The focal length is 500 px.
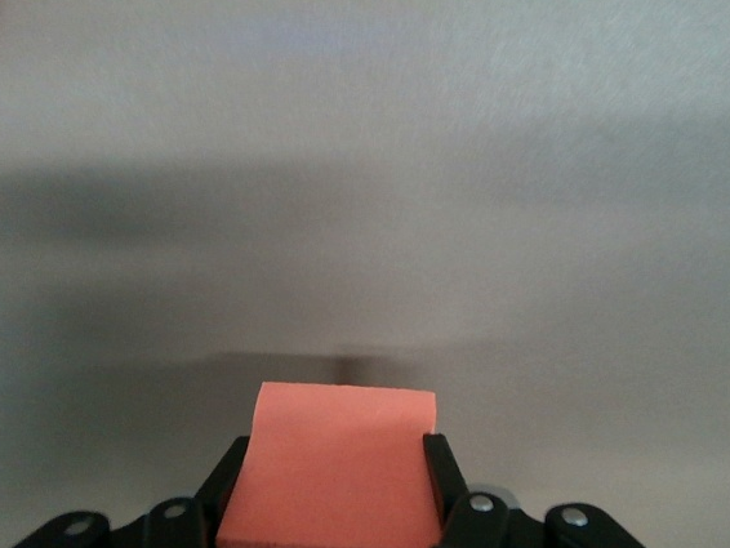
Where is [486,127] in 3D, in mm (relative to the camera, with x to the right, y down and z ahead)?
(45, -55, 184)

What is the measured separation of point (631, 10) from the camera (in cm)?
17.1

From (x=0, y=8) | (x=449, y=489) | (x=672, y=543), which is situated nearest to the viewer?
(x=449, y=489)

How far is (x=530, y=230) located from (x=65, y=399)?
214 mm

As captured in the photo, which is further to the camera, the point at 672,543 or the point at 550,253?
the point at 672,543

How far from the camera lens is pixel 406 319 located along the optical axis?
20.7 centimetres

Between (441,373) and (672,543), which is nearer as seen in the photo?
(441,373)

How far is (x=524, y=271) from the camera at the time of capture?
20.0 centimetres

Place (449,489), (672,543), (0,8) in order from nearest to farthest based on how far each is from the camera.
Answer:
(449,489) < (0,8) < (672,543)

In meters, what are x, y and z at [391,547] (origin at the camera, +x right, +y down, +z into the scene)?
(0.006, 0.065, 0.119)

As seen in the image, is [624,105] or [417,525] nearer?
[417,525]

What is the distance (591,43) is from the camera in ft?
0.573

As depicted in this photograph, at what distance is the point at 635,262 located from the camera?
0.197m

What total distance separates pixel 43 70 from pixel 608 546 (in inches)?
8.95

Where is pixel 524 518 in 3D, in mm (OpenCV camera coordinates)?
(37, 57, 115)

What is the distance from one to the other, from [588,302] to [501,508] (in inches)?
4.64

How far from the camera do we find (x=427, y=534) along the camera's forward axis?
0.122 m

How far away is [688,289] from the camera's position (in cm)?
20.0

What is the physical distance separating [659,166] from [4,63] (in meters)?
0.247

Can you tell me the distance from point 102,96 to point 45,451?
0.537 feet

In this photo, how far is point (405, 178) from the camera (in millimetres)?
191

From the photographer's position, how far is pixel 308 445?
0.485 ft

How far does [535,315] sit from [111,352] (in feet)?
0.594
